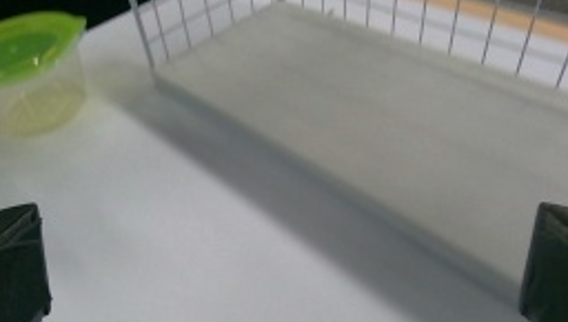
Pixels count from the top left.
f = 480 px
In three-dimensional space, how far apart are pixel (289, 220) and pixel (453, 74)?
(1) 9.5cm
(2) 16.4cm
(3) 28.4cm
(4) 5.5cm
(2) 16.4cm
Measure pixel (209, 223) to pixel (242, 265), straight line.
(1) 3.9cm
(2) 7.3cm
(3) 25.7cm
(4) 13.7cm
(1) 3.9cm
Pixel (289, 220) vs pixel (453, 74): is the first one farther from the camera?
(1) Yes
(2) No
(2) No
Guess how far pixel (209, 223) is from the lens.
(1) 28.9cm
(2) 43.8cm
(3) 66.4cm
(4) 100.5cm
(1) 28.9cm
I'm trying to figure out if pixel (242, 265) or pixel (143, 203) is closer to the camera. Which?
(1) pixel (143, 203)
(2) pixel (242, 265)
(2) pixel (242, 265)
What depth does the camera see pixel (260, 245) at?
(1) 27.4cm
(2) 57.3cm
(1) 27.4cm
Tell me if pixel (309, 229) is nearer to the camera than 10cm.
(1) Yes
(2) No
(2) No
